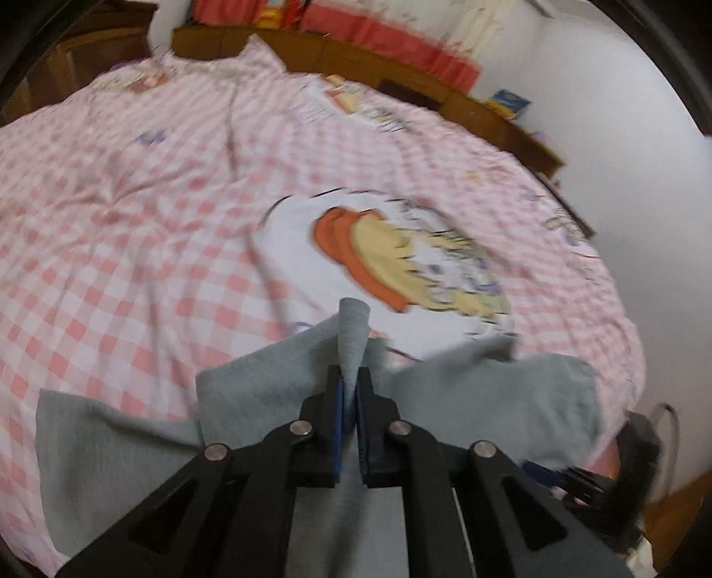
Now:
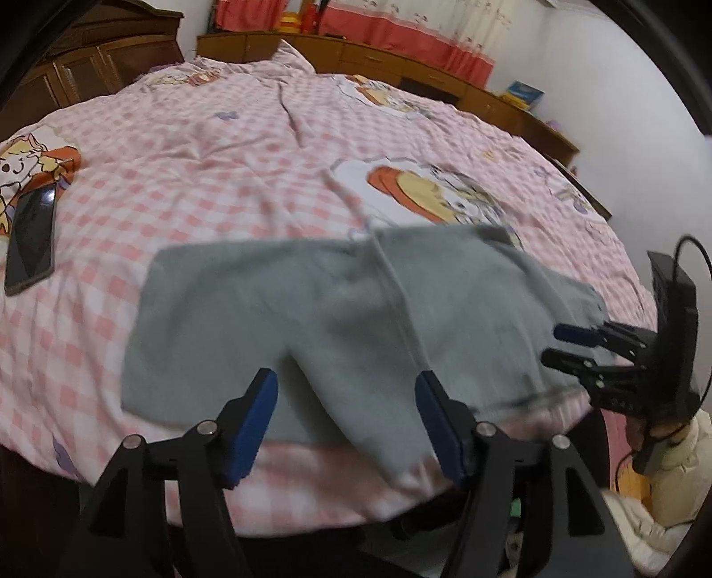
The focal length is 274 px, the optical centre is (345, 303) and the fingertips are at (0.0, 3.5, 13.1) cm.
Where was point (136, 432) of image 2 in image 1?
out of view
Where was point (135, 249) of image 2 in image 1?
[21, 379]
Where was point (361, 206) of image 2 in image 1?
[286, 302]
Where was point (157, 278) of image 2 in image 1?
[42, 434]
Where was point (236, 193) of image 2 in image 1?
[130, 275]
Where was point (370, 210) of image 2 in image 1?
[298, 308]
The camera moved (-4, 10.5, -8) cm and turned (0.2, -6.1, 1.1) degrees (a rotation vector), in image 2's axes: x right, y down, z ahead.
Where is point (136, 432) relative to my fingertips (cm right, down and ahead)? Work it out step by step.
Same point in image 1: out of view, so can't triangulate
Depth ~ 13.5 cm
Right of the camera ~ -14.8 cm
Down from the camera ~ 9.2 cm
From the fingertips = (right, down, depth) - fingertips = (-14.8, 9.2, 13.5) - (0.0, 3.5, 13.1) = (-14.8, 5.7, 0.4) cm
Between the fingers? no
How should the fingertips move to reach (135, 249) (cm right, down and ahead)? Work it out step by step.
Same point in image 1: (21, 379)
Lens distortion: too large to triangulate
Depth ~ 18.1 cm
Right of the camera ~ -18.1 cm
Down from the camera ~ -4.7 cm
From the fingertips = (right, down, depth) - fingertips = (-18.1, -4.7, 18.1) - (0.0, 3.5, 13.1) = (-18.1, -8.2, 5.0) cm
Between the fingers? no
